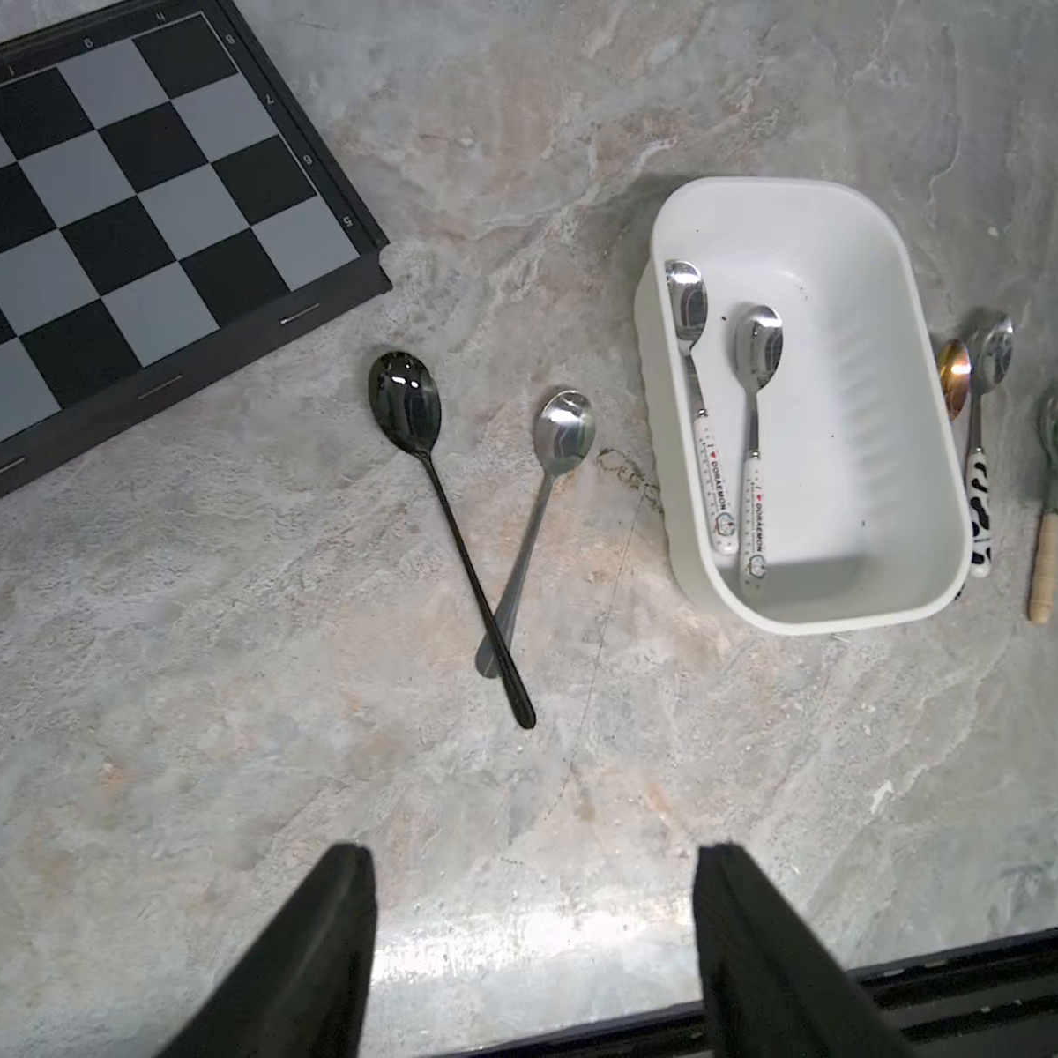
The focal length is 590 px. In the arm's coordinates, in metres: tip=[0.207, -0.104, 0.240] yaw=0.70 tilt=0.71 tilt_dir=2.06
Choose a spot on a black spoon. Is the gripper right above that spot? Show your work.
Black spoon: at (406, 401)
Going straight down, the gripper lands at: (460, 740)
Gap right in the image ~ -0.035 m
Gap up in the image ~ 0.169 m
Image right, in the arm's axes = (cos(yaw), sin(yaw)) = (cos(0.70), sin(0.70)) = (0.765, 0.644)
Image up, in the arm's axes = (-sin(yaw), cos(yaw)) = (-0.644, 0.765)
Move = gap right * image right + gap up * image up = -0.035 * (0.765, 0.644) + 0.169 * (-0.644, 0.765) = (-0.136, 0.107) m
New position = tip + move = (0.207, -0.104) + (-0.136, 0.107) = (0.071, 0.003) m
Distance to move = sqrt((-0.136)**2 + 0.107**2) = 0.173 m
Lined up (within 0.02 m)? 0.173 >= 0.02, so no
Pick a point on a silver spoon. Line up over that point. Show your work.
Silver spoon: at (564, 430)
Going straight down, the gripper lands at: (460, 740)
Gap right in the image ~ 0.054 m
Gap up in the image ~ 0.159 m
Image right, in the arm's axes = (cos(yaw), sin(yaw)) = (cos(0.70), sin(0.70)) = (0.765, 0.644)
Image up, in the arm's axes = (-sin(yaw), cos(yaw)) = (-0.644, 0.765)
Move = gap right * image right + gap up * image up = 0.054 * (0.765, 0.644) + 0.159 * (-0.644, 0.765) = (-0.061, 0.156) m
New position = tip + move = (0.207, -0.104) + (-0.061, 0.156) = (0.146, 0.052) m
Distance to move = sqrt((-0.061)**2 + 0.156**2) = 0.168 m
Lined up before the move (within 0.02 m)? 0.168 >= 0.02, so no
